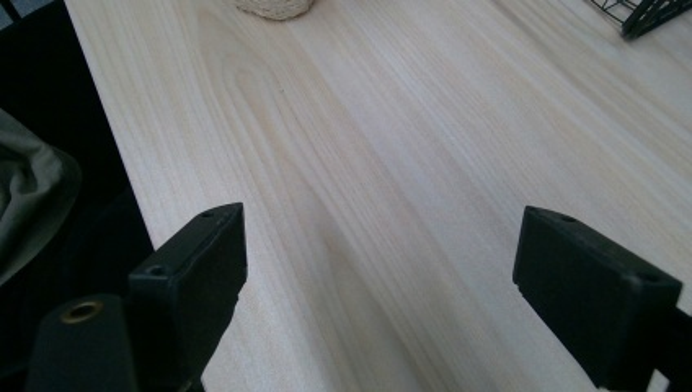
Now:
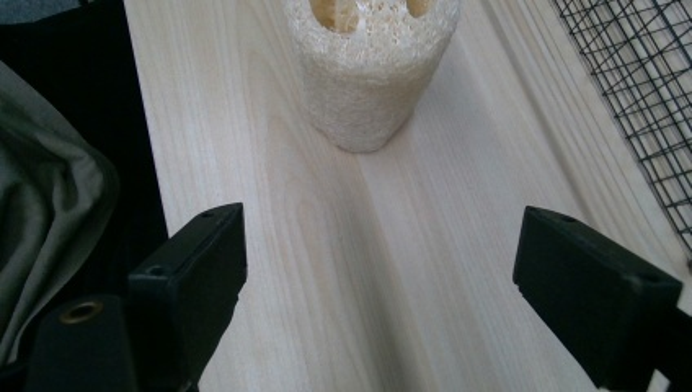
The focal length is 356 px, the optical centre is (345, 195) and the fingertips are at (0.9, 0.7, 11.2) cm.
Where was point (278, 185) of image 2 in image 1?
[215, 64]
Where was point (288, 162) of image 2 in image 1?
[222, 44]
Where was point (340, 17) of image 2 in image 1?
out of view
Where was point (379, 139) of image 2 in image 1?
[303, 1]
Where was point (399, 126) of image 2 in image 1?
out of view
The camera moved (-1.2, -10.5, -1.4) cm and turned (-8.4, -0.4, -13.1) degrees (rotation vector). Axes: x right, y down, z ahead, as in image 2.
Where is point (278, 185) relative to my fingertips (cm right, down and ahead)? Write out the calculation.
In image 1: (215, 64)
Lens distortion: small
Without the rotation = (215, 64) rotated by (8.4, 0.4, 13.1) degrees = (250, -27)
Disparity in y = -27 − 185 = -212 px
Pixels from centre = -27 − 195 = -222 px
Depth = (focal length × move down − pixels from centre × move ahead) / disparity = (356 × (-10.5) − (-222) × (-1.4)) / (-212) = (-3738 − 310.8) / (-212) = -4048.8 / (-212) = 19.1 cm
Right of the camera = (x − centre x) × depth / focal length = (278 − 345) × 19.1 / 356 = -3.6 cm
Down from the camera = (y − centre y) × depth / focal length = (185 − 195) × 19.1 / 356 = -0.5 cm
Offset = (right, down, depth) − fingertips = (-3.6, -0.5, 19.1) − (0.9, 0.7, 11.2) = (-4.5, -1.2, 7.9) cm
If I closed now, would that point be between the fingertips? no
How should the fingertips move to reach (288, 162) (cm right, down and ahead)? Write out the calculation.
In image 1: (222, 44)
Lens distortion: small
Without the rotation = (222, 44) rotated by (8.4, 0.4, 13.1) degrees = (261, -48)
Disparity in y = -48 − 162 = -210 px
Pixels from centre = -48 − 195 = -243 px
Depth = (focal length × move down − pixels from centre × move ahead) / disparity = (356 × (-10.5) − (-243) × (-1.4)) / (-210) = (-3738 − 340.2) / (-210) = -4078.2 / (-210) = 19.4 cm
Right of the camera = (x − centre x) × depth / focal length = (288 − 345) × 19.4 / 356 = -3.1 cm
Down from the camera = (y − centre y) × depth / focal length = (162 − 195) × 19.4 / 356 = -1.8 cm
Offset = (right, down, depth) − fingertips = (-3.1, -1.8, 19.4) − (0.9, 0.7, 11.2) = (-4.0, -2.5, 8.2) cm
If I closed now, would that point be between the fingertips? no
